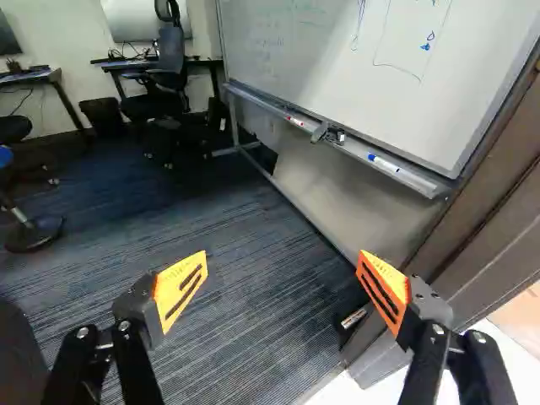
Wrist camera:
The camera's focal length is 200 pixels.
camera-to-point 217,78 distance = 2.799 metres
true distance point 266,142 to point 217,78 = 1.500 metres
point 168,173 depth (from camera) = 1.881 metres
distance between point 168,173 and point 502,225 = 2.127 metres
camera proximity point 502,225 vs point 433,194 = point 502,225
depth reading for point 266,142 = 2.130 metres
